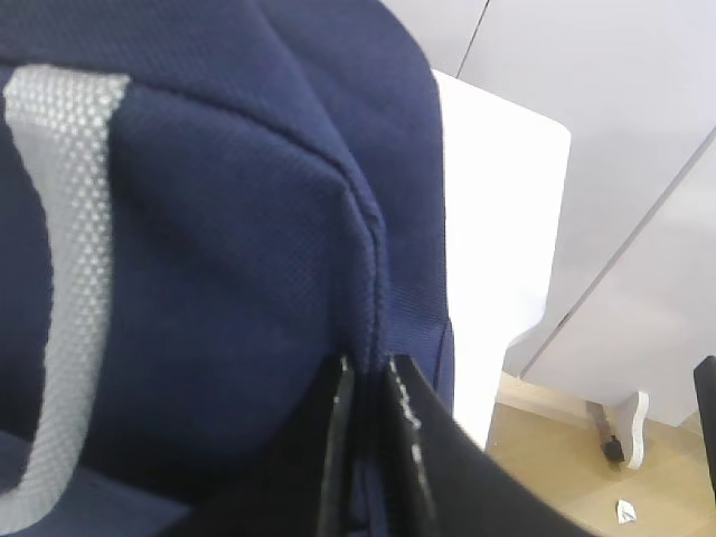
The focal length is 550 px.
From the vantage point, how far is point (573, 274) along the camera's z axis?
102.6 cm

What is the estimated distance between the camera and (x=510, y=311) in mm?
424

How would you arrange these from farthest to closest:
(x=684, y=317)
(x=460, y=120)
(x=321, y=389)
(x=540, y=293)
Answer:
(x=684, y=317), (x=460, y=120), (x=540, y=293), (x=321, y=389)

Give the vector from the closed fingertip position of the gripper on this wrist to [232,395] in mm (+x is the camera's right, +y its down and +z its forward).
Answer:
(-31, -2, 5)

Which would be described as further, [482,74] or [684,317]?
[684,317]

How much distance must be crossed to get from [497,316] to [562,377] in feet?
2.90

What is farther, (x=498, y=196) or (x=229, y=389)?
(x=498, y=196)

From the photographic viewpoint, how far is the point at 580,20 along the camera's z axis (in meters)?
0.76

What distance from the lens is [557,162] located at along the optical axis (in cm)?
60.2

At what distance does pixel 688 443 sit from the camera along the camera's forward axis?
1.30 meters

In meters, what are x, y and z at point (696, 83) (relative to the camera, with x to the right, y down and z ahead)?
(0.482, -0.238, 0.791)

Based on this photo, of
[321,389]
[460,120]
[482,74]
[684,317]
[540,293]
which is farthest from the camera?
[684,317]

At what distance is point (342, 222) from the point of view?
0.10m

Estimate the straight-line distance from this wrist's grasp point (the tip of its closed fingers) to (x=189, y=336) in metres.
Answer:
0.04

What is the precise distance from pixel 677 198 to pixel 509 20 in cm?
41.3

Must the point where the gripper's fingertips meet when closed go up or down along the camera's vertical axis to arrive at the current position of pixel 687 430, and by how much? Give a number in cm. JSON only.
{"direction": "down", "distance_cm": 39.3}

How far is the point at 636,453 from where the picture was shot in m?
1.16

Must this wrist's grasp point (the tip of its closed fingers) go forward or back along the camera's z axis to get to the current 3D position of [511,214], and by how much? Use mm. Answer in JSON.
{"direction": "forward", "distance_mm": 391}

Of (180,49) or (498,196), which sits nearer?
(180,49)

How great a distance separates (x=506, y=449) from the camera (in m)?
1.15

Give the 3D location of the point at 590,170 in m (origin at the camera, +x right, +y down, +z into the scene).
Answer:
(0.374, -0.129, 0.894)

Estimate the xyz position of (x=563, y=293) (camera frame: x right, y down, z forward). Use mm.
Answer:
(391, 83, 1056)

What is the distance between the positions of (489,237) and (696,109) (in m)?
0.55

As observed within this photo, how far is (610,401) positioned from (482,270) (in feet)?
3.23

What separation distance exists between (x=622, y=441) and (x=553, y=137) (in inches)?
33.47

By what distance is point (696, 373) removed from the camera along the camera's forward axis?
45.4cm

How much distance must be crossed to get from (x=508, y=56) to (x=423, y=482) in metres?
0.82
